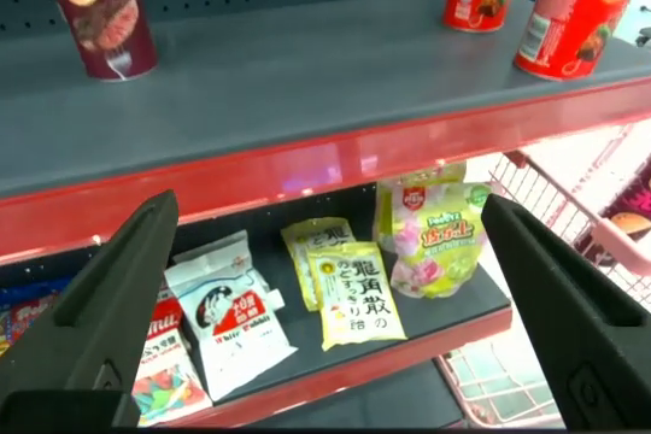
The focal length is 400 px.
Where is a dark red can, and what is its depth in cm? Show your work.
Location: (106, 22)
Opposite edges: (76, 44), (145, 24)
Size in the image = √((145 − 76)² + (44 − 24)²) = 72 px
Physical size ≈ 6.4 cm
Depth = focal length × physical size / size in the image = 400 × 6.4 / 72 = 35.6 cm
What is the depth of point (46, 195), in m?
0.252
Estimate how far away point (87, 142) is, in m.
0.285
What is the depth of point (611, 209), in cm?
57.1
